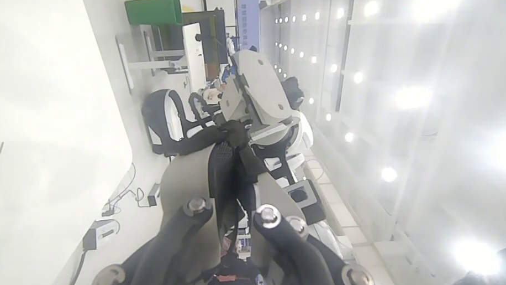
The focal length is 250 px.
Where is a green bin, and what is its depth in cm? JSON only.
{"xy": [148, 11], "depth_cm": 228.4}
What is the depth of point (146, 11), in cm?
228.8
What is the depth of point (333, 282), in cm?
7.3
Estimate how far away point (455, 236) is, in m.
3.88
